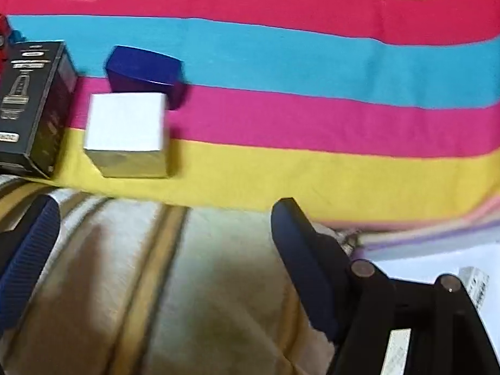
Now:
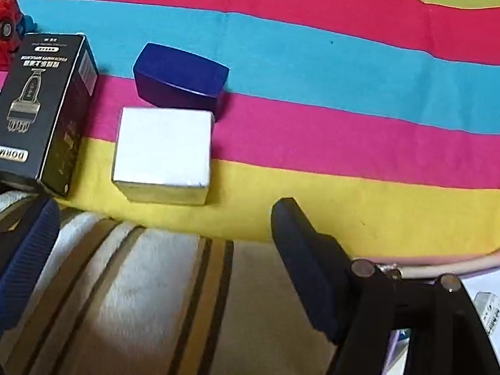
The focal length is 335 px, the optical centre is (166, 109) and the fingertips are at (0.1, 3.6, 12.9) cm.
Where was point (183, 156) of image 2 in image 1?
[140, 129]
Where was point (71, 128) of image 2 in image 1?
[55, 118]
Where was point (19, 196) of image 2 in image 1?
[11, 177]
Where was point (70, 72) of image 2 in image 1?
[52, 71]
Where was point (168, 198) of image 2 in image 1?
[134, 172]
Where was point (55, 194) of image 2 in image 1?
[41, 172]
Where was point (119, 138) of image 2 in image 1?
[90, 118]
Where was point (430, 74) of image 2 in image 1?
[380, 58]
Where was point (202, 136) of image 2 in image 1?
[155, 113]
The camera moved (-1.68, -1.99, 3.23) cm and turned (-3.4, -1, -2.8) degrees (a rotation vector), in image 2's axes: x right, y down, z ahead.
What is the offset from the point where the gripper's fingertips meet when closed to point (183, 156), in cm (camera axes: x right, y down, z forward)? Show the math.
Match in image 1: (140, 129)
Lens distortion: small
Without the rotation = (140, 129) rotated by (3.4, 1, 2.8) degrees = (145, 108)
Disparity in y = 108 - 156 = -48 px
Pixels from centre = 108 - 109 = -1 px
Depth = (focal length * move down - pixels from centre * move ahead) / disparity = (335 * (-1.99) - (-1) * 3.23) / (-48) = (-666.65 - (-3.23)) / (-48) = -663.42 / (-48) = 13.8 cm
Right of the camera = (x - centre x) * depth / focal length = (183 - 166) * 13.8 / 335 = 0.7 cm
Down from the camera = (y - centre y) * depth / focal length = (156 - 109) * 13.8 / 335 = 1.9 cm
From the fingertips = (right, down, depth) - fingertips = (0.7, 1.9, 13.8) - (0.1, 3.6, 12.9) = (0.6, -1.7, 0.9) cm
Between the fingers? maybe
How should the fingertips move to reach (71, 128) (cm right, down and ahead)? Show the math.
Match in image 1: (55, 118)
Lens distortion: small
Without the rotation = (55, 118) rotated by (3.4, 1, 2.8) degrees = (62, 93)
Disparity in y = 93 - 128 = -35 px
Pixels from centre = 93 - 109 = -16 px
Depth = (focal length * move down - pixels from centre * move ahead) / disparity = (335 * (-1.99) - (-16) * 3.23) / (-35) = (-666.65 - (-51.68)) / (-35) = -614.97 / (-35) = 17.6 cm
Right of the camera = (x - centre x) * depth / focal length = (71 - 166) * 17.6 / 335 = -5.0 cm
Down from the camera = (y - centre y) * depth / focal length = (128 - 109) * 17.6 / 335 = 1.0 cm
From the fingertips = (right, down, depth) - fingertips = (-5.0, 1.0, 17.6) - (0.1, 3.6, 12.9) = (-5.1, -2.6, 4.7) cm
Between the fingers? no
